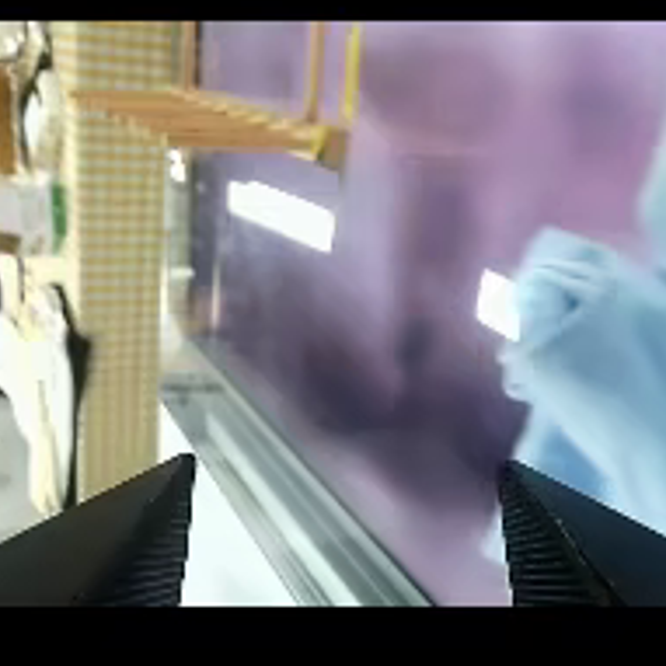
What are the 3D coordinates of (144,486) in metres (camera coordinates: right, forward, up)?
(-0.034, 0.140, -0.027)

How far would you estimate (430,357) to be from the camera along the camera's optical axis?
16.18 inches

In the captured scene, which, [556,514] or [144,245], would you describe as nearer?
[556,514]

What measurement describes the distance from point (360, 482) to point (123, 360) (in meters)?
0.755

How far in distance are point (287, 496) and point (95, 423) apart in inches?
26.62

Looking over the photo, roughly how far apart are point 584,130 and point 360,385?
0.215 metres

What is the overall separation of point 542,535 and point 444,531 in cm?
28.2

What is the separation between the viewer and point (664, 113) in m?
0.278

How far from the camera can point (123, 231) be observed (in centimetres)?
111.3

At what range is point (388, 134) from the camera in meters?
0.429

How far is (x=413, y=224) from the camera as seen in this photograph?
0.417 metres

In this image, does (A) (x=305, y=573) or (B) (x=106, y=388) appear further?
(B) (x=106, y=388)

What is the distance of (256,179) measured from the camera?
1.944ft

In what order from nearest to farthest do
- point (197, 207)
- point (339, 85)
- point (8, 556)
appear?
point (8, 556) < point (339, 85) < point (197, 207)

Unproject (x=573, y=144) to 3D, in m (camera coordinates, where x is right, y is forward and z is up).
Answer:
(0.092, 0.314, 0.072)

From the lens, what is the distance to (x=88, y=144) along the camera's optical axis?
1.066 m

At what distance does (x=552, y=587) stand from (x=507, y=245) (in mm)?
234

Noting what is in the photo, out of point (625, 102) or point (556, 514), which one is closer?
point (556, 514)

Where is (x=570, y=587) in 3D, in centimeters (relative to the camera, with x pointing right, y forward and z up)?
(3.8, 12.9, -4.1)

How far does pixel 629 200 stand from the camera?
0.292 meters

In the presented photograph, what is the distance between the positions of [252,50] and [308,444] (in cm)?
28.5

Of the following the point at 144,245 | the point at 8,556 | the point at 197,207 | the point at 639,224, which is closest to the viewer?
the point at 8,556

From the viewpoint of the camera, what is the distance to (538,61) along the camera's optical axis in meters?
0.328
